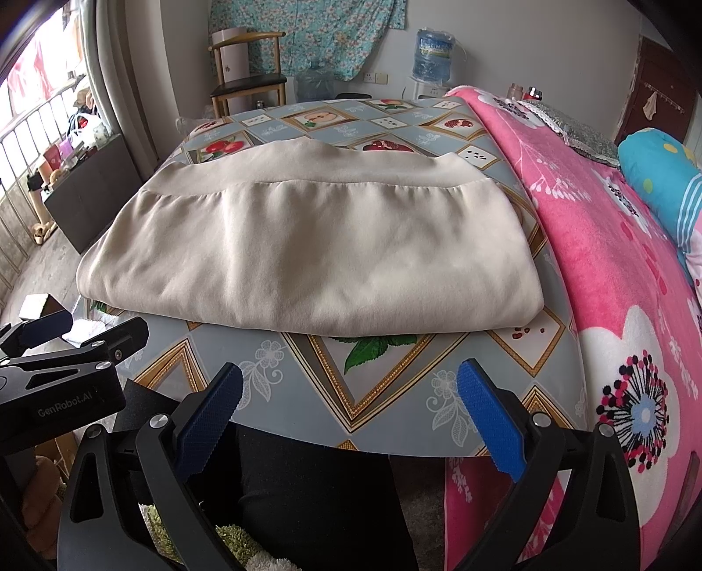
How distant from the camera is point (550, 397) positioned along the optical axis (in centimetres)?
16.2

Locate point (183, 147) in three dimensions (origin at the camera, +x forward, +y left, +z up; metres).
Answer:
(0.440, 0.352, 0.308)

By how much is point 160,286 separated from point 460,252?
0.272 meters

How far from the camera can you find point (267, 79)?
107.5 centimetres

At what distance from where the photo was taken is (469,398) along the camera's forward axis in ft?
0.321

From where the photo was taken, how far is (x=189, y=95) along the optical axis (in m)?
1.159

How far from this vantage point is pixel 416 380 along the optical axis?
0.186 m

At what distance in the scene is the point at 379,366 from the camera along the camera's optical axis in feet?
0.628

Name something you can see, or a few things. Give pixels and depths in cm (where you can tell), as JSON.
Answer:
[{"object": "pink flowered blanket", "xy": [614, 246]}, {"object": "table", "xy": [386, 395], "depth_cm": 18.0}, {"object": "blue cushion", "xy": [658, 176]}, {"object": "beige garment", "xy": [316, 251], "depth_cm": 22.6}]

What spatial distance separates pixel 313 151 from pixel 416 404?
0.279 meters

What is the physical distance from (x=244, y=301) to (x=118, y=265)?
6.70 inches

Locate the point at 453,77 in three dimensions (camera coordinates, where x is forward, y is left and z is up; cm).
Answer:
(139.3, -77.0, 155.5)

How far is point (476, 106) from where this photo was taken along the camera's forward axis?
0.532m

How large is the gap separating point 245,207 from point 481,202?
0.244 metres

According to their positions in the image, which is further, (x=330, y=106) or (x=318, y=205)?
(x=330, y=106)

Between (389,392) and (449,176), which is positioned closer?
(389,392)

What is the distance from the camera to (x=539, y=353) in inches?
7.29

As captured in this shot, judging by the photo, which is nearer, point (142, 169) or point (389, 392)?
point (389, 392)
